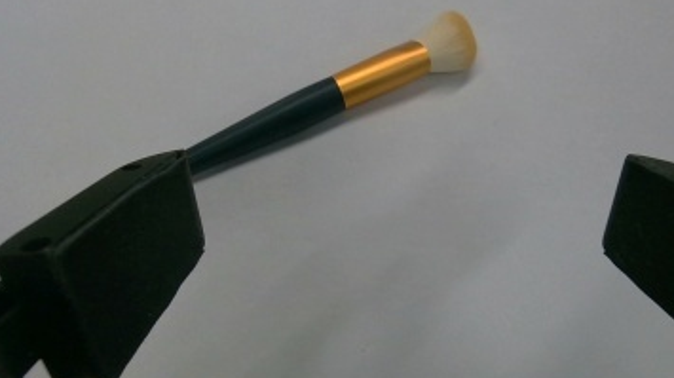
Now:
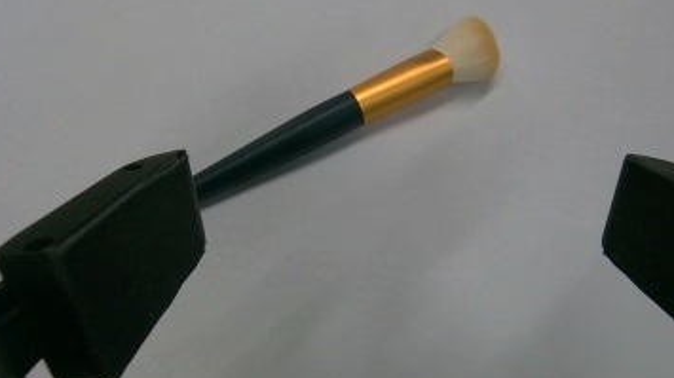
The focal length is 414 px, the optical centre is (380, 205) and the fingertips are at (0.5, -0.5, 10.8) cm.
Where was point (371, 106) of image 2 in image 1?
[351, 91]
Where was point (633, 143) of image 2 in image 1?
[613, 132]
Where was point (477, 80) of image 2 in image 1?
[455, 70]
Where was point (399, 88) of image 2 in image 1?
[378, 75]
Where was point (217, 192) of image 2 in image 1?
[202, 169]
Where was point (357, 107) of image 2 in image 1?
[338, 92]
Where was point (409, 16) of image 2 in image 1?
[393, 11]
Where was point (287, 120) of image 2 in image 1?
[271, 103]
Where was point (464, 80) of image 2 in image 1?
[442, 70]
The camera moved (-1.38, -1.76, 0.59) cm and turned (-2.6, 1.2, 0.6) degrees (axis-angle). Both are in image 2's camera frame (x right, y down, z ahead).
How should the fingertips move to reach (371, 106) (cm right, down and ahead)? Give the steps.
In image 1: (351, 91)
Lens distortion: small
Without the rotation = (351, 91) rotated by (2.6, -1.2, -0.6) degrees = (341, 71)
Disparity in y = 71 − 106 = -35 px
Pixels from centre = 71 − 205 = -134 px
Depth = (focal length × move down − pixels from centre × move ahead) ÷ disparity = (414 × (-1.76) − (-134) × 0.59) ÷ (-35) = (-728.64 − (-79.06)) ÷ (-35) = -649.58 ÷ (-35) = 18.6 cm
Right of the camera = (x − centre x) × depth ÷ focal length = (371 − 380) × 18.6 ÷ 414 = -0.4 cm
Down from the camera = (y − centre y) × depth ÷ focal length = (106 − 205) × 18.6 ÷ 414 = -4.4 cm
Offset = (right, down, depth) − fingertips = (-0.4, -4.4, 18.6) − (0.5, -0.5, 10.8) = (-0.9, -3.9, 7.8) cm
Would closing now pinch that exact spot? no
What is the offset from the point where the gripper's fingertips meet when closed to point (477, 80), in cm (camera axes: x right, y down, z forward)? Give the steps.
In image 1: (455, 70)
Lens distortion: small
Without the rotation = (455, 70) rotated by (2.6, -1.2, -0.6) degrees = (446, 49)
Disparity in x = 446 − 477 = -31 px
Pixels from centre = 446 − 380 = 66 px
Depth = (focal length × move right − pixels from centre × move ahead) ÷ disparity = (414 × (-1.38) − 66 × 0.59) ÷ (-31) = (-571.32 − 38.94) ÷ (-31) = -610.26 ÷ (-31) = 19.7 cm
Right of the camera = (x − centre x) × depth ÷ focal length = (477 − 380) × 19.7 ÷ 414 = 4.6 cm
Down from the camera = (y − centre y) × depth ÷ focal length = (80 − 205) × 19.7 ÷ 414 = -5.9 cm
Offset = (right, down, depth) − fingertips = (4.6, -5.9, 19.7) − (0.5, -0.5, 10.8) = (4.1, -5.4, 8.9) cm
Would closing now pinch that exact spot? no
